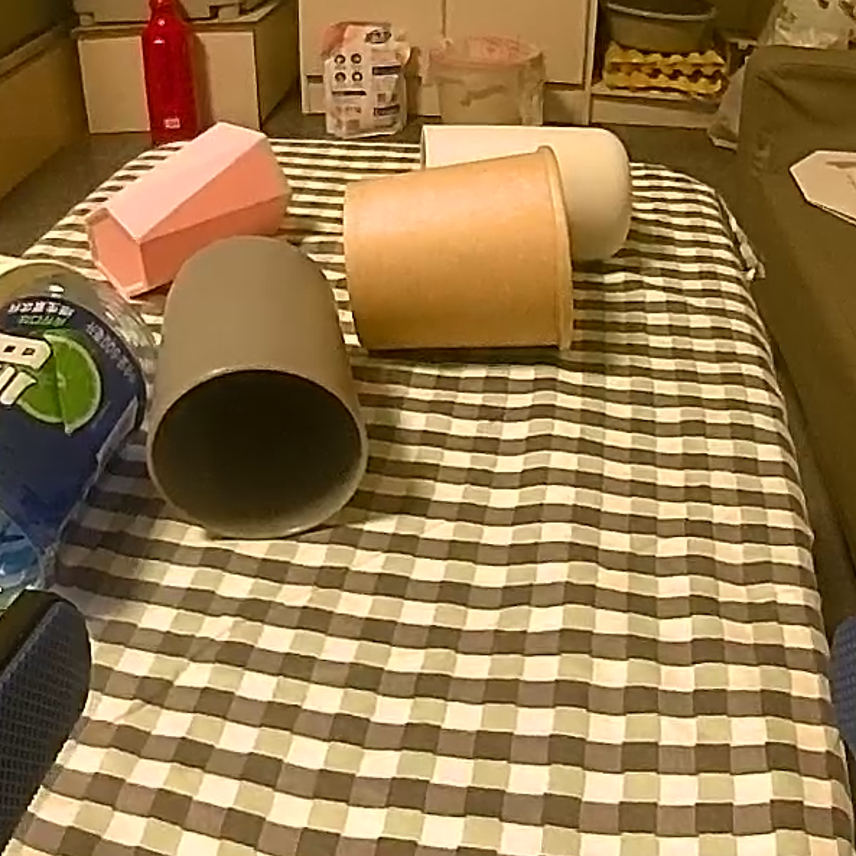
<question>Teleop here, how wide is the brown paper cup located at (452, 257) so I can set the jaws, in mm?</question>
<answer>around 87 millimetres</answer>
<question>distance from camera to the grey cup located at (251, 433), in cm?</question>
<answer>around 32.3 centimetres</answer>
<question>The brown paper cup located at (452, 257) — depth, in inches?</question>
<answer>around 13.5 inches</answer>
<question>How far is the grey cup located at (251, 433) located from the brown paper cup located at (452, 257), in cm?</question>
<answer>around 10.2 centimetres</answer>
